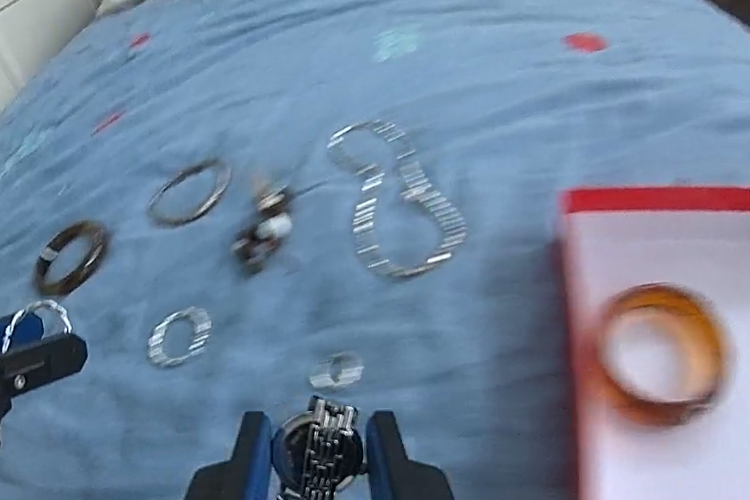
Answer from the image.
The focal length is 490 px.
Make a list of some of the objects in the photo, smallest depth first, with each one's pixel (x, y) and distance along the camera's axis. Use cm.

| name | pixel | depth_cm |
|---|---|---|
| amber bangle | [694, 327] | 19.2 |
| silver ring | [339, 370] | 23.9 |
| silver ring | [201, 322] | 28.9 |
| dark brown bracelet | [99, 237] | 37.2 |

